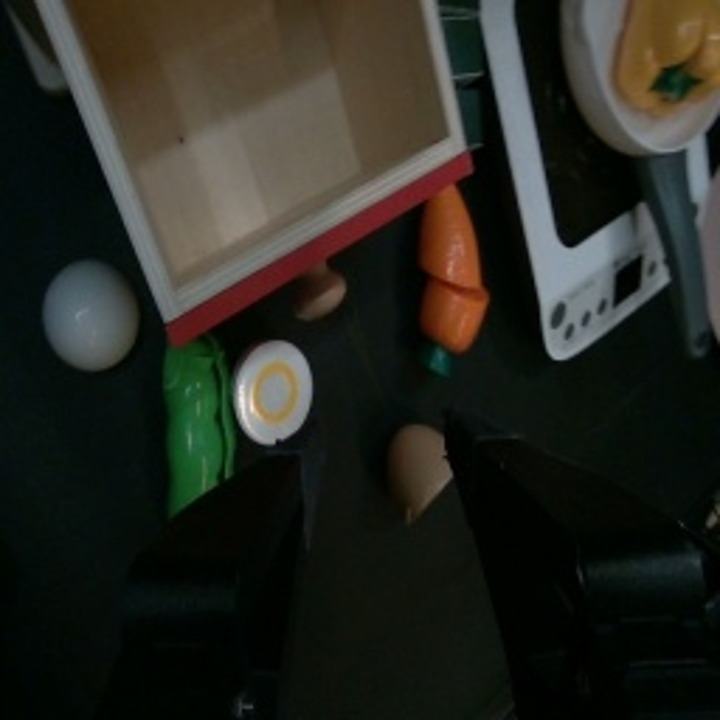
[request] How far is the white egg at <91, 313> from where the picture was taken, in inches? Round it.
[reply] Estimated at 8 inches.
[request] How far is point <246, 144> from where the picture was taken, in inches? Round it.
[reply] Estimated at 8 inches.
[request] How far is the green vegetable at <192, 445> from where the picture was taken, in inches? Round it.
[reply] Estimated at 8 inches.
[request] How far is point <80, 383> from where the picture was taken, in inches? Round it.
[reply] Estimated at 9 inches.
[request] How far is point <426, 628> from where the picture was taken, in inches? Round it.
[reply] Estimated at 12 inches.
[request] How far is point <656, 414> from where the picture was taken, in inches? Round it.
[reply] Estimated at 15 inches.
